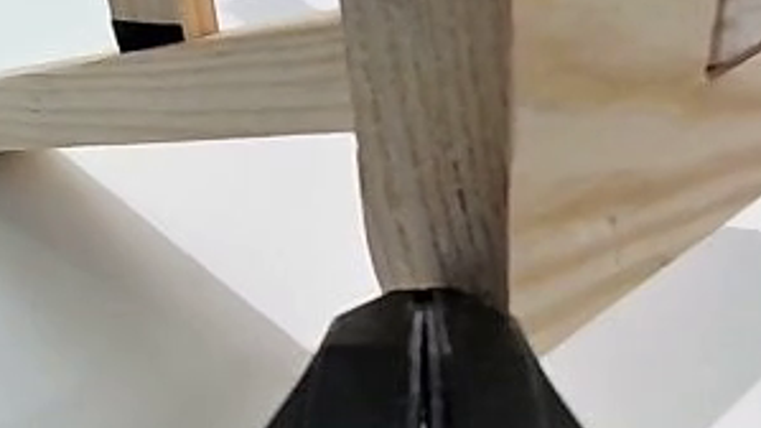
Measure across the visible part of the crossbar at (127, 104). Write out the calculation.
Real size ≈ 2.0 cm
Endpoints: (119, 53), (134, 144)
Size in the image = √((134 - 119)² + (144 - 53)²) = 92 px
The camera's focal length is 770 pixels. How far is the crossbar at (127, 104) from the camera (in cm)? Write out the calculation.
Depth = focal length · real size / size in the image = 770 · 2.0 / 92 = 16.7 cm
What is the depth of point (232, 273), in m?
0.225
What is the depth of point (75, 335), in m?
0.196
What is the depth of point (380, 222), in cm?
10.2
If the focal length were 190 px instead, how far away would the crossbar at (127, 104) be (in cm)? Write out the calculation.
Depth = focal length · real size / size in the image = 190 · 2.0 / 92 = 4.1 cm
